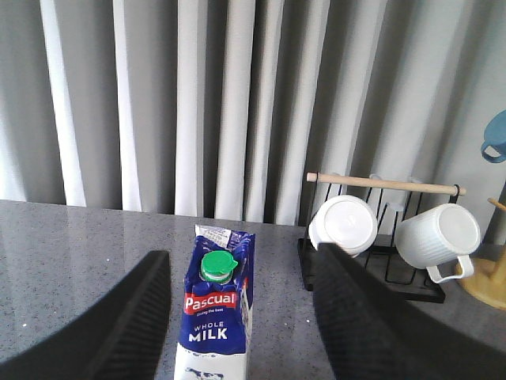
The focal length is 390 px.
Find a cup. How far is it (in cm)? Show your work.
Pixel: (441, 235)
Endpoints: (406, 261), (479, 230)
Span in pixels = √((479 − 406)² + (261 − 230)²) = 79 px
Real span ≈ 11.4 cm
Distance from the camera = focal length × real span / span in pixels = 390 × 11.4 / 79 = 56.3 cm
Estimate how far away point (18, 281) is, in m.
0.58
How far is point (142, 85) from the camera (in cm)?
69.9
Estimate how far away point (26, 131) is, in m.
0.76
